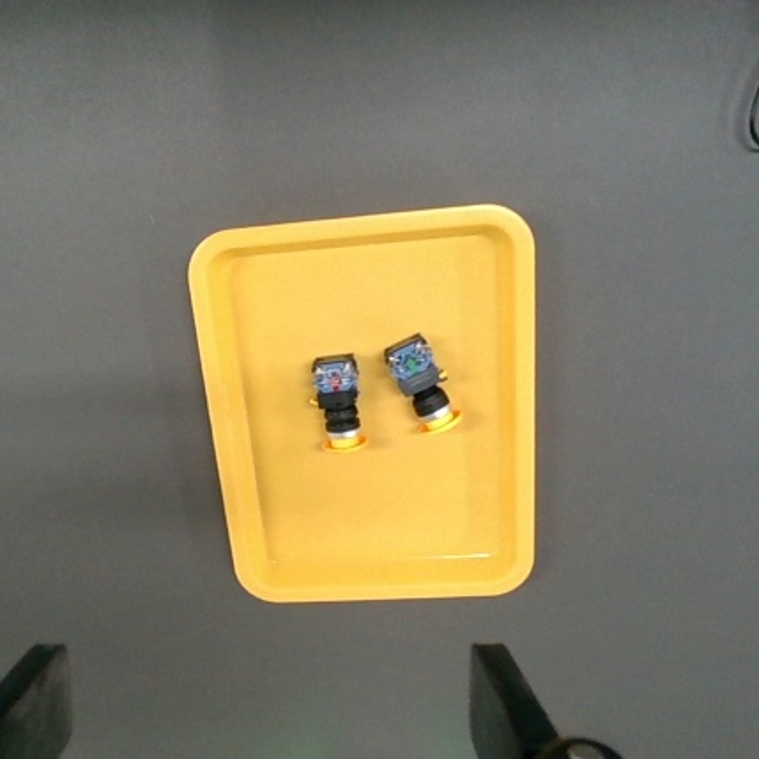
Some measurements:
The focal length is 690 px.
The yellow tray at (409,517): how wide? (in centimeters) 26.5
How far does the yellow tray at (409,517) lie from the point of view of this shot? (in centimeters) 62.5
